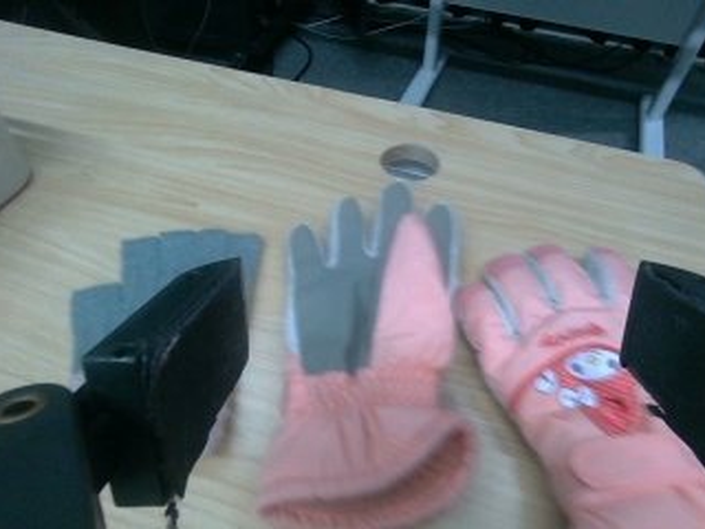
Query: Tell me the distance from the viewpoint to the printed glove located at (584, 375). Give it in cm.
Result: 23.1 cm.
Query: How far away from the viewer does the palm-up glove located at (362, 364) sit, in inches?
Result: 9.5 in.
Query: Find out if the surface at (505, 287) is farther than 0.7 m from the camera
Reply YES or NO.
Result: NO.
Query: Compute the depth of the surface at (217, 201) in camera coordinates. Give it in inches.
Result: 14.7 in.
